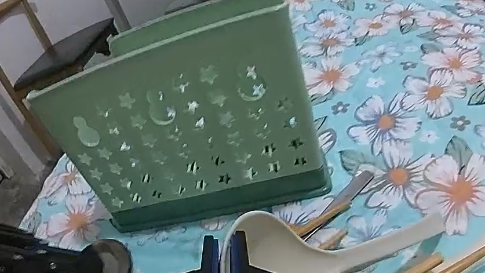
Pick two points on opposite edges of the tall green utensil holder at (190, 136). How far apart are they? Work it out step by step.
Actual size ≈ 15.6 cm
Opposite edges: (150, 22), (199, 219)
Size in pixels = √((199 - 150)² + (219 - 22)²) = 203 px
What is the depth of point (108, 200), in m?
0.28
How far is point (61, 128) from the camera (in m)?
0.24
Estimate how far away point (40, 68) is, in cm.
115.9
